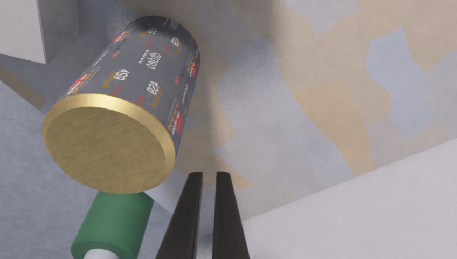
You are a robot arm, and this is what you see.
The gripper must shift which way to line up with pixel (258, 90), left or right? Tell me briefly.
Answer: In this image, pixel (258, 90) sits on the gripper's right.
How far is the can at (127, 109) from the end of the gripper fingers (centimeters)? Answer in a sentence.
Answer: The can at (127, 109) is located 4.7 centimeters from the end effector's fingertips.
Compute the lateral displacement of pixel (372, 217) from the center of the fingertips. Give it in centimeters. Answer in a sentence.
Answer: Compared with the fingertips, pixel (372, 217) sits off to the side by 14.5 centimeters to the right.
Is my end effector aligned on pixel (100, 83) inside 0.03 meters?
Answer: no
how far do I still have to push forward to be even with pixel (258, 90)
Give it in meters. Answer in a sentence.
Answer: The forward offset of pixel (258, 90) from the gripper's fingertips along the gripper's axis is 0.139 meters.
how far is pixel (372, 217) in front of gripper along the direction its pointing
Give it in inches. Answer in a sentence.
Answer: The gripper's remaining advance to be level with pixel (372, 217) is 3.2 inches.
